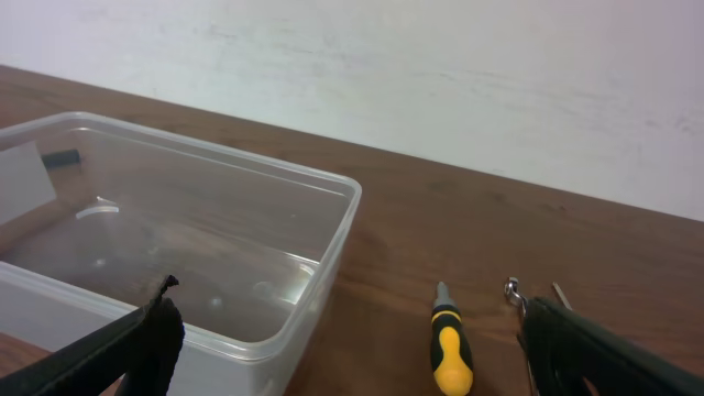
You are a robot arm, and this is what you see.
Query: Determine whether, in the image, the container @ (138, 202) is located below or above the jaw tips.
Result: In the image, the container @ (138, 202) is above the jaw tips.
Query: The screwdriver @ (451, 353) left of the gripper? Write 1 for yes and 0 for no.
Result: 0
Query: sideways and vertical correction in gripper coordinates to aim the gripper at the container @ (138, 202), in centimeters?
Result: To center the container @ (138, 202) on the tool axis, the gripper moves 22.9 centimeters to the left and 9.4 centimeters down.
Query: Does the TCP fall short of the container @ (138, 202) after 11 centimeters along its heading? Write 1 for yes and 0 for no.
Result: 1
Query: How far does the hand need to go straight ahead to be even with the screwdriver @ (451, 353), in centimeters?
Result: Counting only the direction the gripper points, the screwdriver @ (451, 353) is ahead of the jaw tips by 11.4 centimeters.
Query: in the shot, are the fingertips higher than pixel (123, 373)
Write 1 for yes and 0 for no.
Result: 1.
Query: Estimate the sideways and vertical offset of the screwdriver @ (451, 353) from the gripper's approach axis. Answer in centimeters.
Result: To line the gripper up with the screwdriver @ (451, 353) in its own frame, it should move 7.3 centimeters to the right and 13.7 centimeters down.
